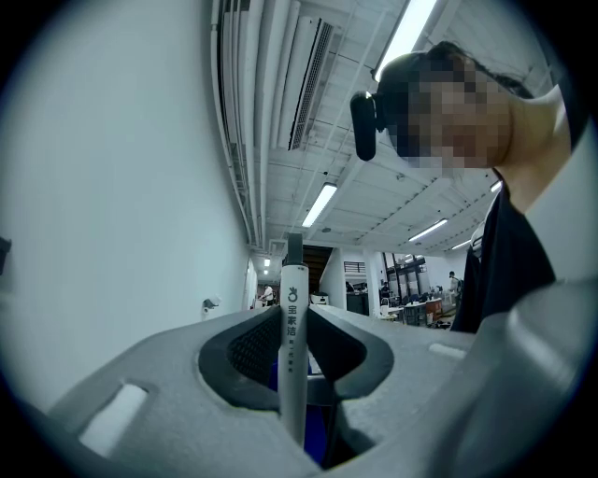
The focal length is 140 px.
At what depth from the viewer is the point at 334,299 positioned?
3685 mm

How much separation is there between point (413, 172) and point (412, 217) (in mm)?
1522

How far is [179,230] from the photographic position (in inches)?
35.43

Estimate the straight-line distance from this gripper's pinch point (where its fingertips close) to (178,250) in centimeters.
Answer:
118.8

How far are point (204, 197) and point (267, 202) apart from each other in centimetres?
153.1

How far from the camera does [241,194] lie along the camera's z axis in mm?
2102

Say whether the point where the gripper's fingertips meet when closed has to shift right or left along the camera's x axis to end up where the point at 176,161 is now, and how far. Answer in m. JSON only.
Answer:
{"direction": "left", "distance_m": 0.792}

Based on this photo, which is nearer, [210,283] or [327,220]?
[210,283]

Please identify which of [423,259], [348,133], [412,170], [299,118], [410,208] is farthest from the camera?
[423,259]

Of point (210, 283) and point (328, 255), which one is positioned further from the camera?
point (328, 255)

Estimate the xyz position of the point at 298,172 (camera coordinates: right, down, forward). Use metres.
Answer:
(0.069, -0.979, 2.034)

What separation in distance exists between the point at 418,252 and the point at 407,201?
9.409 ft

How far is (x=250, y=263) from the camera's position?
4.479 meters

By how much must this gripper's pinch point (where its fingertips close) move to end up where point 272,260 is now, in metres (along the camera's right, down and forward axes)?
(-0.742, 0.773, 4.612)

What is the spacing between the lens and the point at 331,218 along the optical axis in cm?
315.2

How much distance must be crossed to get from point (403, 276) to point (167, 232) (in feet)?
20.518

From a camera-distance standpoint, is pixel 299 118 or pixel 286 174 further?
pixel 286 174

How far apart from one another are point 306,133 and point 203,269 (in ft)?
6.413

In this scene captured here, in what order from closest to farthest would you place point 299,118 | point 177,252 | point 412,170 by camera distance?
point 177,252 < point 299,118 < point 412,170

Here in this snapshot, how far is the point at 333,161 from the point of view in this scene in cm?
179.6

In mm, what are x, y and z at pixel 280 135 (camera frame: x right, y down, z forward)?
(-141, -1085, 1328)

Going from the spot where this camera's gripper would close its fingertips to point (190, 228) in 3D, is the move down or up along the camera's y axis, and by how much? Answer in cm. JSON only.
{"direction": "up", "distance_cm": 12.5}

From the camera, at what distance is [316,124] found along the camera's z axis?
137.1 centimetres

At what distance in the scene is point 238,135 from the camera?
1.246 meters

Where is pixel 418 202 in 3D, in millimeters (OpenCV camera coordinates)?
(2581, -721, 2346)

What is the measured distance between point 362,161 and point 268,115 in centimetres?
125.1

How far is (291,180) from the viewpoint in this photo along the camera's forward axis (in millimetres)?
2191
